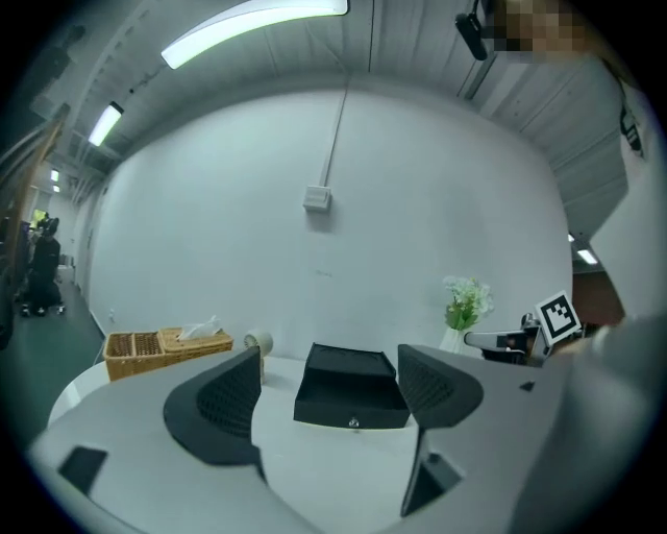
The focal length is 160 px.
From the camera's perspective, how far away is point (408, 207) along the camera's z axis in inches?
21.92

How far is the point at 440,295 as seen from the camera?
51.5 centimetres

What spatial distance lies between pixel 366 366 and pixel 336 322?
0.177 meters

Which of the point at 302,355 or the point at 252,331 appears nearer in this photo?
the point at 252,331

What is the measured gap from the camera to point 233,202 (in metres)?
0.609

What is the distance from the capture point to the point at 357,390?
35.7 centimetres

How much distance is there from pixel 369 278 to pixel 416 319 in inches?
9.00

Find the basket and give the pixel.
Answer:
(167, 349)

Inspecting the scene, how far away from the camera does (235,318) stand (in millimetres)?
551

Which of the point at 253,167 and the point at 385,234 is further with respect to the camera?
the point at 253,167

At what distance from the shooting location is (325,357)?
441 millimetres

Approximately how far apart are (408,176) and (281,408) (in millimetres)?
872

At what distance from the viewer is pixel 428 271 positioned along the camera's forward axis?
527 millimetres

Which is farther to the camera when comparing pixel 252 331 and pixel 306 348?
pixel 306 348

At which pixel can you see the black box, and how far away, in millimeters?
[349, 388], 359 millimeters

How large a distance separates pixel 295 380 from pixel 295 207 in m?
0.597

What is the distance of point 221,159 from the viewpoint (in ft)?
2.144

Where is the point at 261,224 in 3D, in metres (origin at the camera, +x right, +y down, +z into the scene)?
(-0.290, -0.175, 0.586)

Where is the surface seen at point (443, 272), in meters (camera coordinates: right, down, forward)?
(0.415, 0.016, 0.523)
